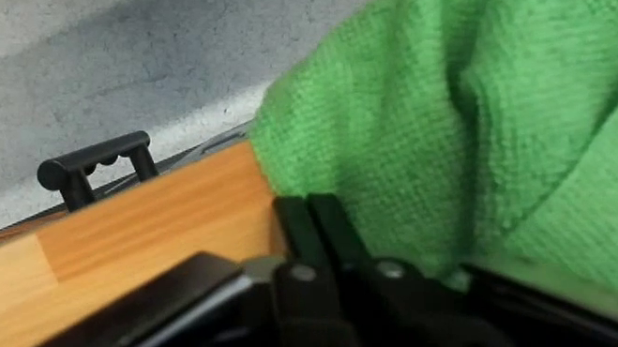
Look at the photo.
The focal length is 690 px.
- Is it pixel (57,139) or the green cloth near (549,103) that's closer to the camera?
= green cloth near (549,103)
